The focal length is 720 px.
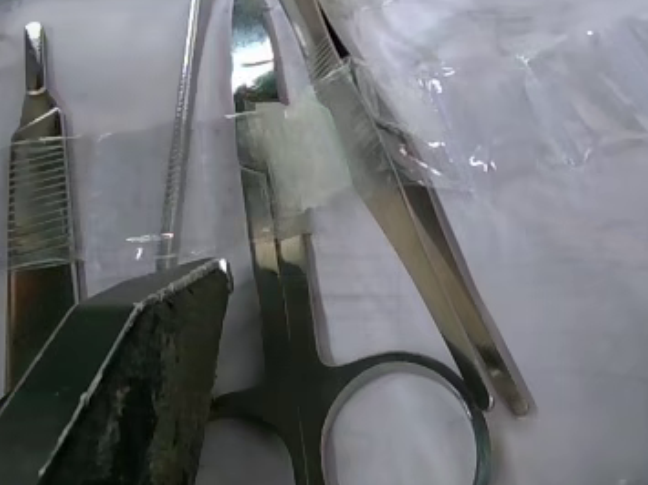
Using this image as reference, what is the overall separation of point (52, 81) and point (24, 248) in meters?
0.045

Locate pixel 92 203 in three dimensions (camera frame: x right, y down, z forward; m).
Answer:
(-0.039, -0.007, 0.127)

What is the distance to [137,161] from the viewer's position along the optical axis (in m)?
0.133

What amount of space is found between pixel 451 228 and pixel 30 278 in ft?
0.217

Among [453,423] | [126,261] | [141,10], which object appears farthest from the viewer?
[141,10]

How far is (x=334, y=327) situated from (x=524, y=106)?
0.055 metres

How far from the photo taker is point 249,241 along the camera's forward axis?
117 mm

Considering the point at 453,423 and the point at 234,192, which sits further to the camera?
the point at 234,192

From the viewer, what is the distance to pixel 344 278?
0.110 metres

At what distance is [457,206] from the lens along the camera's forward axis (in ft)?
0.374

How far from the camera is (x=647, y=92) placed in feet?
0.409

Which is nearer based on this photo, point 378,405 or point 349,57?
point 378,405

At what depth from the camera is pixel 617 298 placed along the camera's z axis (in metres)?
0.100

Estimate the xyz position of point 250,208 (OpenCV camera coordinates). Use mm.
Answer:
(-12, -6, 120)

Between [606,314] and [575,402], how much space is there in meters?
0.015

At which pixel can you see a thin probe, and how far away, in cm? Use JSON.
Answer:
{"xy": [183, 99], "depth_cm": 14.0}

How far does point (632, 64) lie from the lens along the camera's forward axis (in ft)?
0.426

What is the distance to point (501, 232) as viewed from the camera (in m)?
0.110
